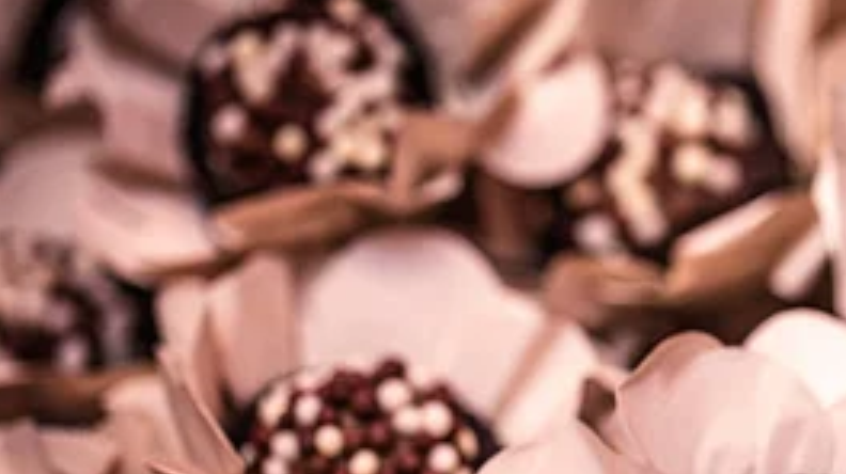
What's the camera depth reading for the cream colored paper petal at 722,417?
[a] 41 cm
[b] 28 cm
a
